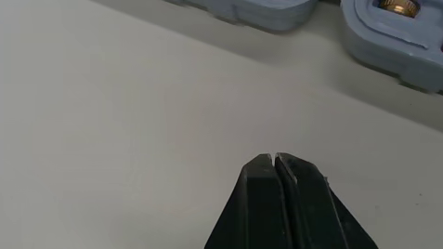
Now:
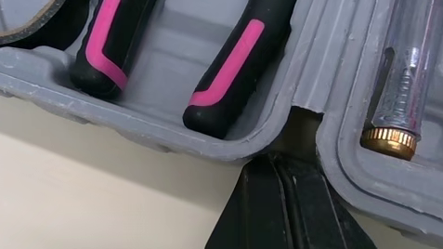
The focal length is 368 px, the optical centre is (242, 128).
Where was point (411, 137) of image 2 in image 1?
[412, 4]
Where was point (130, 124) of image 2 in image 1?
out of view
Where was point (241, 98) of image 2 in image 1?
out of view
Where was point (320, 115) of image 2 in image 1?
out of view
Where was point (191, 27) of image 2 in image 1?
out of view
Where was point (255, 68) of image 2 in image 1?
out of view
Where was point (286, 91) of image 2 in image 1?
out of view
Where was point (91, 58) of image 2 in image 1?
out of view
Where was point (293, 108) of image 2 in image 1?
out of view
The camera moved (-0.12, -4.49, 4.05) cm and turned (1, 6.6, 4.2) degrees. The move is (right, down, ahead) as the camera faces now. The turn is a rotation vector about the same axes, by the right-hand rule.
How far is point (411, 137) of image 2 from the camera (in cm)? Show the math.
In image 1: (412, 4)
Lens distortion: small
Corrected for the turn = (412, 4) rotated by (-1, -6.6, -4.2) degrees = (354, 6)
Parallax in y = 6 - 137 = -131 px
Pixels from centre = 6 - 128 = -122 px
Depth = (focal length · move down - pixels from centre · move ahead) / parallax = (368 · (-4.49) - (-122) · 4.05) / (-131) = (-1652.32 - (-494.1)) / (-131) = -1158.22 / (-131) = 8.8 cm
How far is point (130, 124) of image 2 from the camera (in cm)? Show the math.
In image 1: out of view, so can't triangulate
Depth ≈ 8.7 cm
